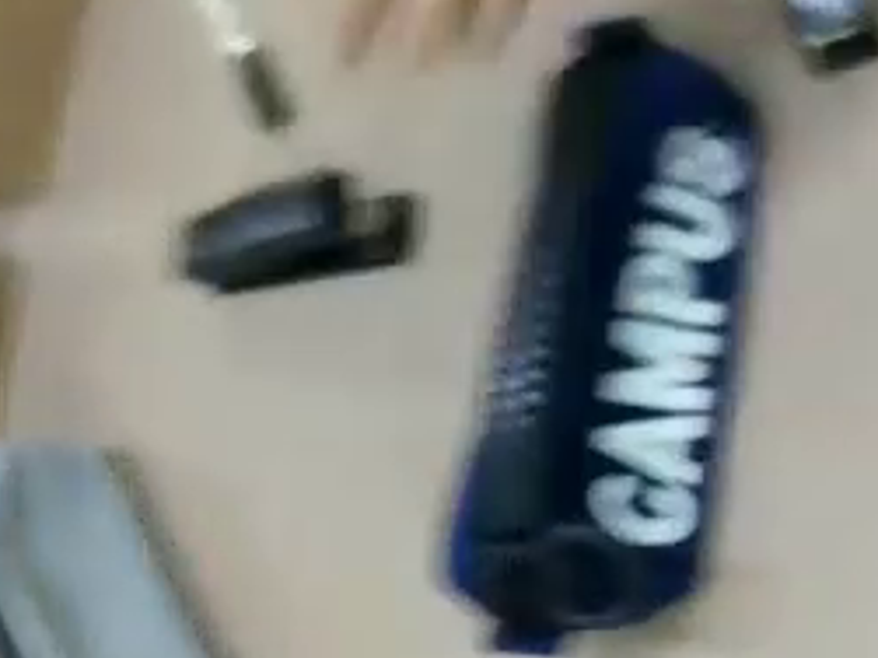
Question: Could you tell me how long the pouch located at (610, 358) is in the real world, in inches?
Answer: It's about 8.5 inches long.

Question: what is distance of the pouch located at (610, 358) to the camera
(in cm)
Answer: Around 42.9 centimeters.

